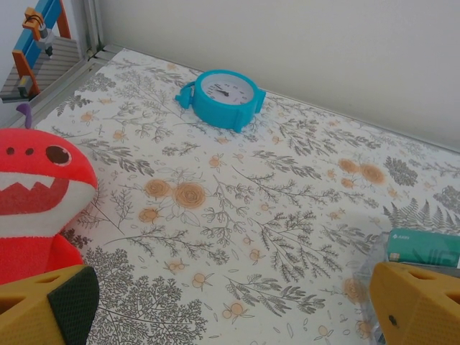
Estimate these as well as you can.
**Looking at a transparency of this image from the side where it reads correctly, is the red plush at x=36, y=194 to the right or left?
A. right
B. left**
B. left

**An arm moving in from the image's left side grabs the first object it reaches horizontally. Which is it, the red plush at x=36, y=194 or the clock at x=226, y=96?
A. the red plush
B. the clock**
A. the red plush

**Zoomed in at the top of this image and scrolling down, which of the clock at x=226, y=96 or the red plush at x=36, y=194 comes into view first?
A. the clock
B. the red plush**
A. the clock

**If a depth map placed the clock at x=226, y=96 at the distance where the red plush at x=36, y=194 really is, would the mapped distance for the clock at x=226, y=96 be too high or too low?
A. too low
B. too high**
A. too low

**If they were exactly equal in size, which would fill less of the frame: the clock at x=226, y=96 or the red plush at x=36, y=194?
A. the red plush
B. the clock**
B. the clock

